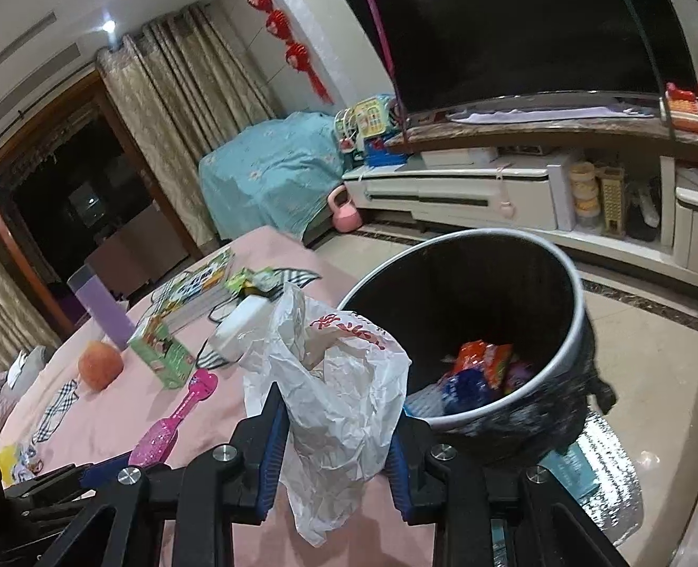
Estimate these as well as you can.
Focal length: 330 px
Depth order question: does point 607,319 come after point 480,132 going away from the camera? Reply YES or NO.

NO.

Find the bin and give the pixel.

572,283

